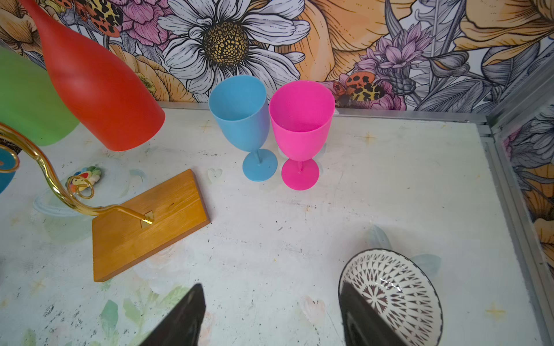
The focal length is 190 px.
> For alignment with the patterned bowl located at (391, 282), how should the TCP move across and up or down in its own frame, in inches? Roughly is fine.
right by 7 in, then down by 6 in
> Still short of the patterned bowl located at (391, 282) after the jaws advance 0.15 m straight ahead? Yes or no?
no
